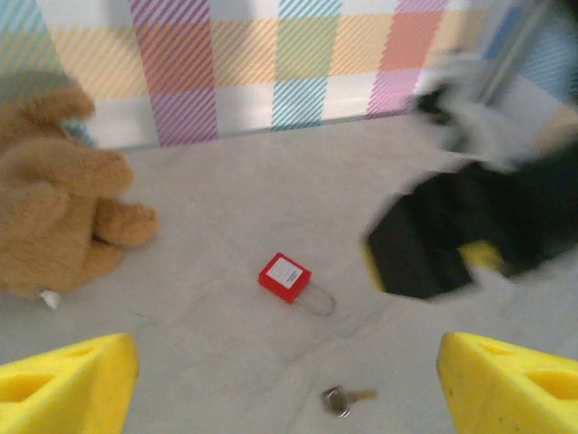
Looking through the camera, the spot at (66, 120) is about 437 mm away.
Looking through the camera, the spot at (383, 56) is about 547 mm away.
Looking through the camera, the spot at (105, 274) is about 383 mm away.
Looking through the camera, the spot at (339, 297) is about 392 mm away.
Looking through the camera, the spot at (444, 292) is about 183 mm away.
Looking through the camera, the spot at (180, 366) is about 331 mm away.
